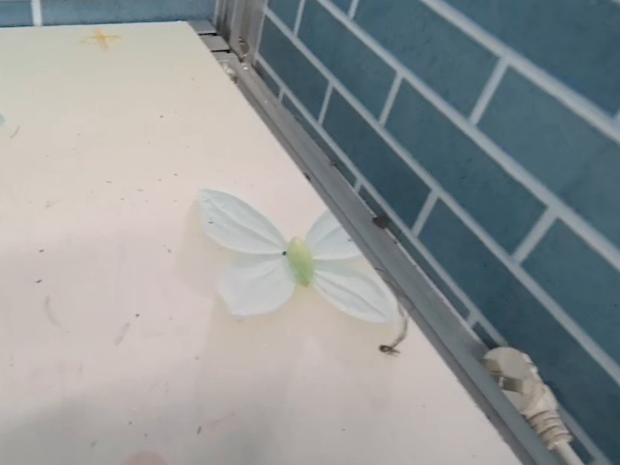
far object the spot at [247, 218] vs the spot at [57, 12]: the spot at [57, 12]
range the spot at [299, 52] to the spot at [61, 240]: 28 cm
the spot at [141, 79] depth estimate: 34 cm
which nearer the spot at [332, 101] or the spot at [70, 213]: the spot at [70, 213]
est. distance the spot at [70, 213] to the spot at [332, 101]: 24 cm
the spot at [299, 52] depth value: 44 cm
